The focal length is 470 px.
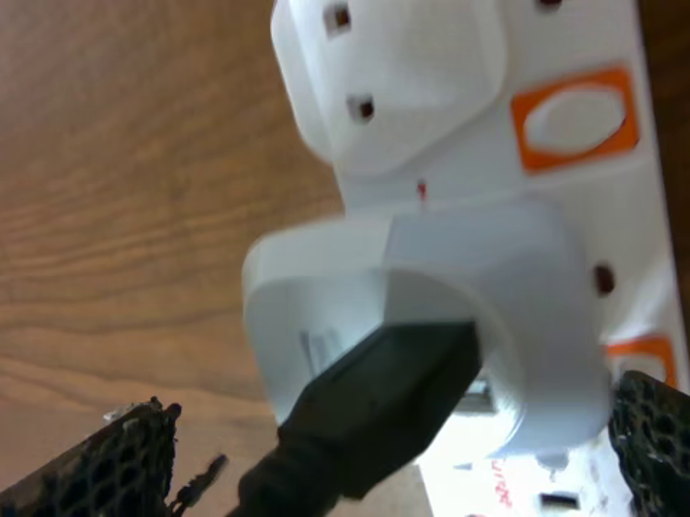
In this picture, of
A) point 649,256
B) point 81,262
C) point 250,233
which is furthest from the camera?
point 81,262

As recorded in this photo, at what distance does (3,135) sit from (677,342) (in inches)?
10.26

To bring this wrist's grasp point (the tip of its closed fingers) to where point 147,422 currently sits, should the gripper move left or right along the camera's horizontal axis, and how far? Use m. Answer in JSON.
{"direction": "left", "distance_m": 0.042}

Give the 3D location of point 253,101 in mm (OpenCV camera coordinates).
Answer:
(-28, -48, 144)

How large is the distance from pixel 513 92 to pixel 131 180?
0.15 metres

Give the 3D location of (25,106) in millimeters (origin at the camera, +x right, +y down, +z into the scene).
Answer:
(-132, -63, 200)

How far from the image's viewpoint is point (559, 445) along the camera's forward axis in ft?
0.24

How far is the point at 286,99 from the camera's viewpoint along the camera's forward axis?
0.14 m

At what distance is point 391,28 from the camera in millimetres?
87

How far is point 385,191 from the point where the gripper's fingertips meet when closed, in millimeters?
50

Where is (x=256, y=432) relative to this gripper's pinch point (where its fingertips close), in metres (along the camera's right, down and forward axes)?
(-0.042, 0.037, 0.098)

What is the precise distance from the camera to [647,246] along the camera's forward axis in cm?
8.6

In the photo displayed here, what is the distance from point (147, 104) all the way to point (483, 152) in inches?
5.01

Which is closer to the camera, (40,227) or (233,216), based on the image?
(233,216)

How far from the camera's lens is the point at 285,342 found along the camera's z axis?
87 millimetres

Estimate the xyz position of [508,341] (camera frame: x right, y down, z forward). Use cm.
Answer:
(2.3, 1.2, 6.4)

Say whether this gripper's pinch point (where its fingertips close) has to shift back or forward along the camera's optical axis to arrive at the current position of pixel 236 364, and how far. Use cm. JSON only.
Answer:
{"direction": "forward", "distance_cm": 9.1}

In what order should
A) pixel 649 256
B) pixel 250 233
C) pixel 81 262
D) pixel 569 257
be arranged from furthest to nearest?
pixel 81 262 → pixel 250 233 → pixel 649 256 → pixel 569 257

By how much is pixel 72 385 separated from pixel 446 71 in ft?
0.84

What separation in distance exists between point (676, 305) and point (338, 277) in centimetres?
6.9

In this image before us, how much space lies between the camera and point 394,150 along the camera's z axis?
0.313ft

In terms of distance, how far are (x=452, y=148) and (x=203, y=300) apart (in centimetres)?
12.6

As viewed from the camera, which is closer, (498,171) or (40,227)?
(498,171)

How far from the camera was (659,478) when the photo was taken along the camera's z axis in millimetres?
64

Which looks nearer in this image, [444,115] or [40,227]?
[444,115]

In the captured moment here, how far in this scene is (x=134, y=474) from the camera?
85 millimetres

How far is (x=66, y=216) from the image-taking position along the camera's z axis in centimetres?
20.9
